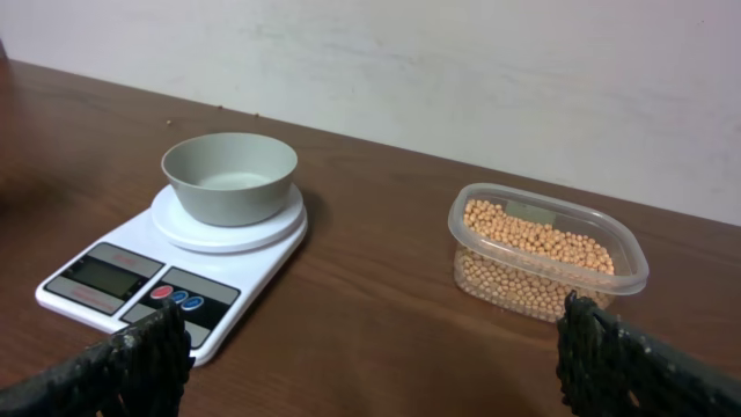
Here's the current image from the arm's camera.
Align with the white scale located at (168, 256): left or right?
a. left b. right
a
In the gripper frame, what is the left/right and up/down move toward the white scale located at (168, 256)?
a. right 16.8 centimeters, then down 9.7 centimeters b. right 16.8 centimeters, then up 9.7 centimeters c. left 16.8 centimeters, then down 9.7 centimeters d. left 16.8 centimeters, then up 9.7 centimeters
c
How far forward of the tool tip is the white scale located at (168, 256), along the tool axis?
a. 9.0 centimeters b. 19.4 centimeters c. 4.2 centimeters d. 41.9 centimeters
b
